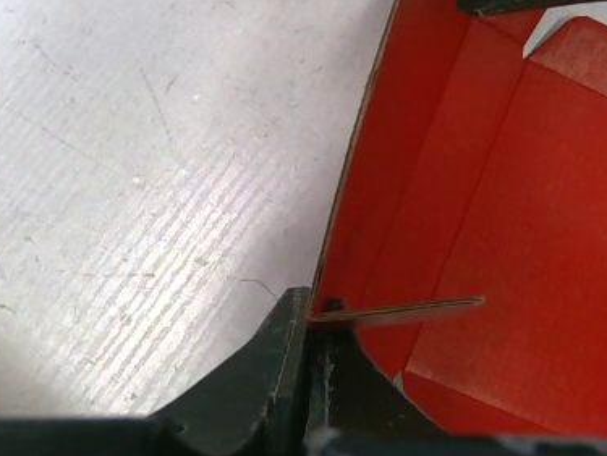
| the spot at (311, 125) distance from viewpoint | 21.5cm. |
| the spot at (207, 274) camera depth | 21.2cm. |
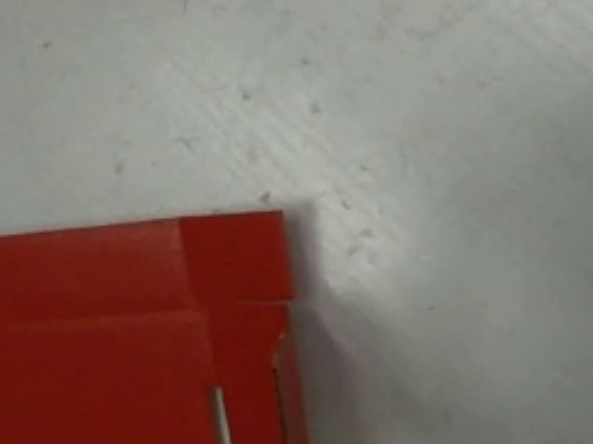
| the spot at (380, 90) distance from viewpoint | 20.0cm. |
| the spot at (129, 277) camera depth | 22.2cm. |
